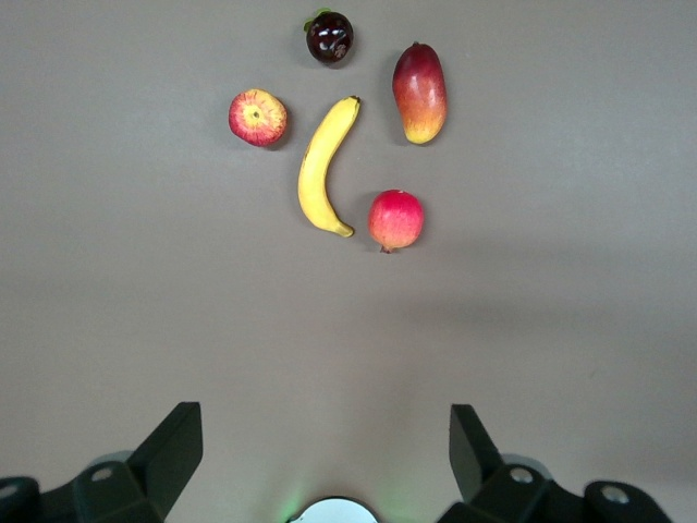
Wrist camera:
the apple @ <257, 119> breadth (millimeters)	74
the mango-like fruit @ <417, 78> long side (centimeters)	11.9
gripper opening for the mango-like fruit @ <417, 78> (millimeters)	63
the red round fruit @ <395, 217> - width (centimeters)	7.2
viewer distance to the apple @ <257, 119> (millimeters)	538
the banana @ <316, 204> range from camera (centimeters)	58.7
